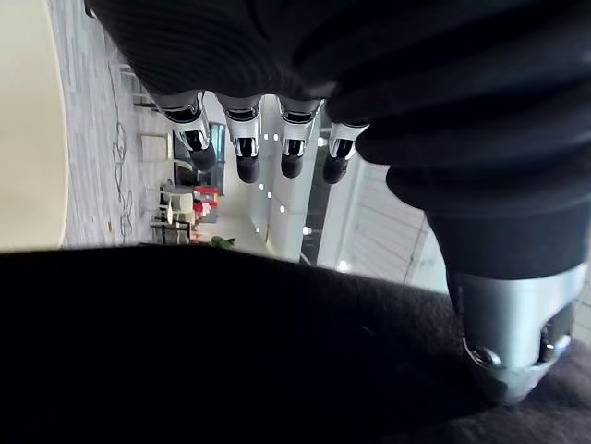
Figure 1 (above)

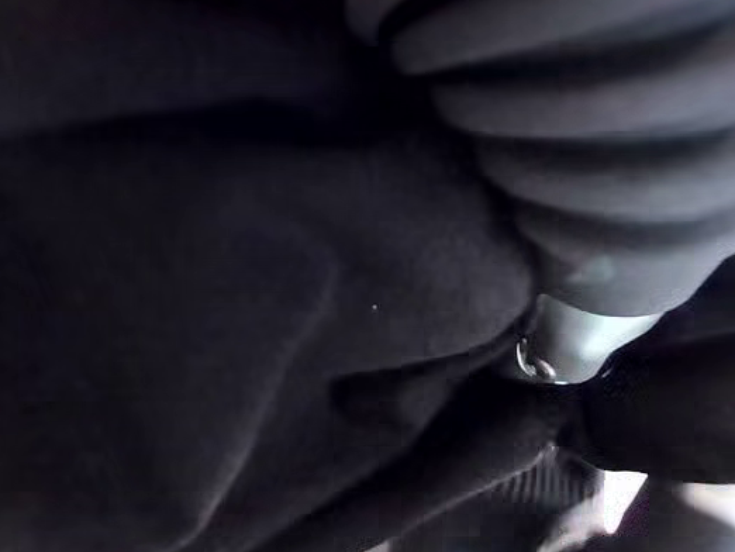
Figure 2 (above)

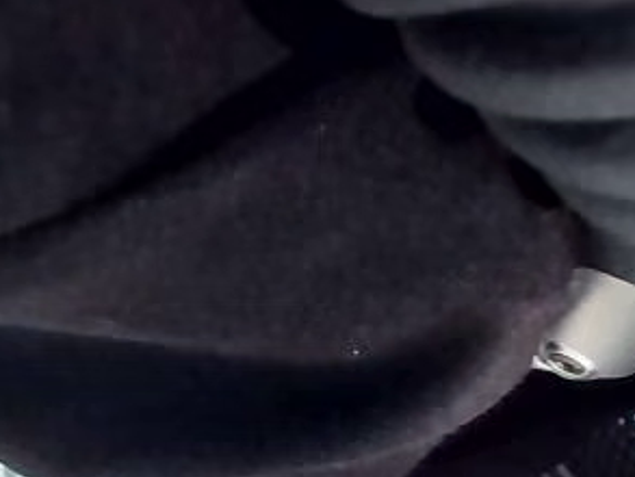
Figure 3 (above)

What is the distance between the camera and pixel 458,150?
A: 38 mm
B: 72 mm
B
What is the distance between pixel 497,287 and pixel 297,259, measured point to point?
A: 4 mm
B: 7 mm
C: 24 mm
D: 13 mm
C
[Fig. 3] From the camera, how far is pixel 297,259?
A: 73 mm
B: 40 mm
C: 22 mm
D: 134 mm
A
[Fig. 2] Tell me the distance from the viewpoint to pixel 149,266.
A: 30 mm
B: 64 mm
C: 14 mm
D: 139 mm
B
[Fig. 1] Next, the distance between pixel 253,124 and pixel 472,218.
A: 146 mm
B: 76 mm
A
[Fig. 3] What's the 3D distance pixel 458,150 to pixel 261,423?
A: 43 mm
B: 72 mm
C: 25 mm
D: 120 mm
A
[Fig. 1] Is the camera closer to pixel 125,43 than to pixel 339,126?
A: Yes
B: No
A
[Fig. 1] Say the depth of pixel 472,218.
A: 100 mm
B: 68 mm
B
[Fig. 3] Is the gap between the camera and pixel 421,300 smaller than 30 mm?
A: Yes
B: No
B
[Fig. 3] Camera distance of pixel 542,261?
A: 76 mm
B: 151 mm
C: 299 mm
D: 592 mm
A
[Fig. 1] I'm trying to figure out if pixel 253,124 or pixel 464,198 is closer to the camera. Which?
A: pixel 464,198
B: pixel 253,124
A
